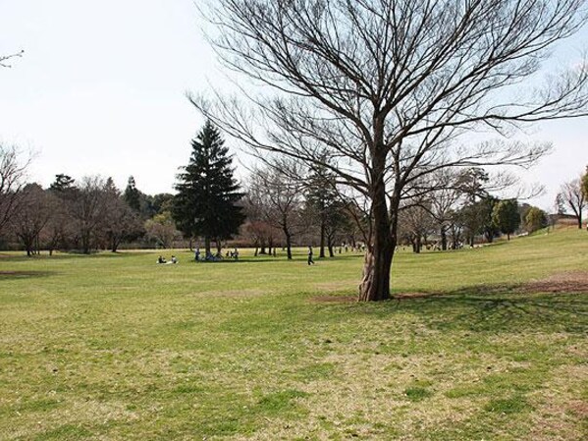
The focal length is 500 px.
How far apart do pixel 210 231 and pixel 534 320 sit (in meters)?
37.4

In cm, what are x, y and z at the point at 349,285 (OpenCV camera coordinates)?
(215, 249, 1922)

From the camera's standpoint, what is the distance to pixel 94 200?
6188 centimetres

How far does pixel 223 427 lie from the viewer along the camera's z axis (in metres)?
5.01

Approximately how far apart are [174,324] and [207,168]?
35.7 m

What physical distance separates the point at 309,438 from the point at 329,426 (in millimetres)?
354

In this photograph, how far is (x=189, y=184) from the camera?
4558 centimetres

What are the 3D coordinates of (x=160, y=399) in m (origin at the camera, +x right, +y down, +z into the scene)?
(-1.62, 2.17, 6.07)

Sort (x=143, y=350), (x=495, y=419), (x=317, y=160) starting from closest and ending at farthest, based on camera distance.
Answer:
(x=495, y=419) < (x=143, y=350) < (x=317, y=160)

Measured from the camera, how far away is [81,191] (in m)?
65.4

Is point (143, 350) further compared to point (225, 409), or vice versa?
point (143, 350)

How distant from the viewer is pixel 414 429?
4798 mm

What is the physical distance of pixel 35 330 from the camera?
1087 cm

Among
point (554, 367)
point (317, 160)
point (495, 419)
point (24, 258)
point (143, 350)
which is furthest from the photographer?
point (24, 258)

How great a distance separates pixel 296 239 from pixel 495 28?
5769 centimetres

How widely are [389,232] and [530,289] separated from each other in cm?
442

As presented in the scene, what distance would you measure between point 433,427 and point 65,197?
70.9 metres

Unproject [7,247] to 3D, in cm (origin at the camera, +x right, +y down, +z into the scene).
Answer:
(-3861, 357, 6746)

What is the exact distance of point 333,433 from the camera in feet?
15.7

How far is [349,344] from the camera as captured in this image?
8.81m

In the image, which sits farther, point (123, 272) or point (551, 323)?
point (123, 272)

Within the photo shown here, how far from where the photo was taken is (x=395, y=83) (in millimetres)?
12831

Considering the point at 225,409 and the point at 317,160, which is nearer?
the point at 225,409
